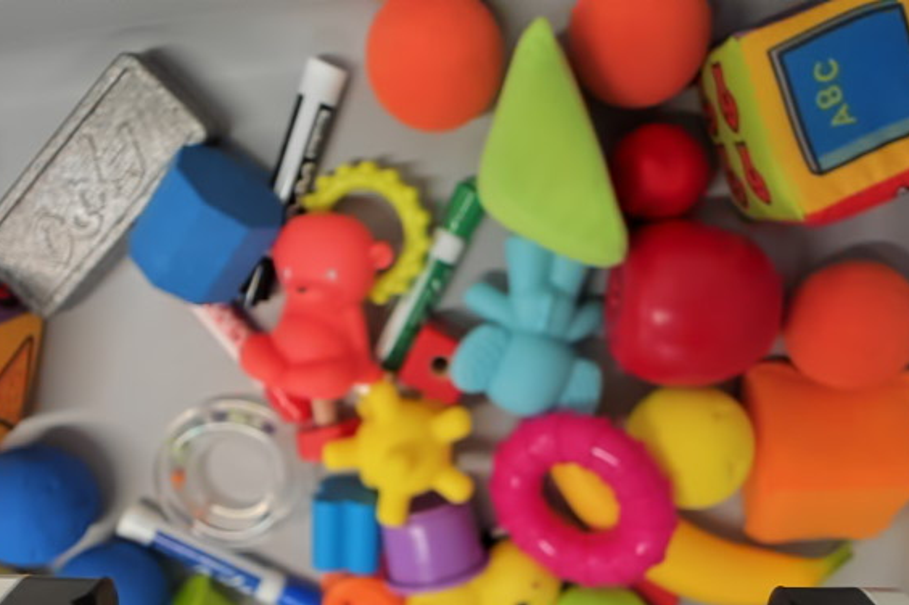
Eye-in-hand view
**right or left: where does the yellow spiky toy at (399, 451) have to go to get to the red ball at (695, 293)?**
Right.

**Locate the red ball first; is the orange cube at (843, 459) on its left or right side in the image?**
Right.

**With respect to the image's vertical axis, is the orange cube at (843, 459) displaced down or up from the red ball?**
Down.

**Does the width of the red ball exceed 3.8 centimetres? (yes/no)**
Yes.

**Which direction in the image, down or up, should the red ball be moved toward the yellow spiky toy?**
Down.

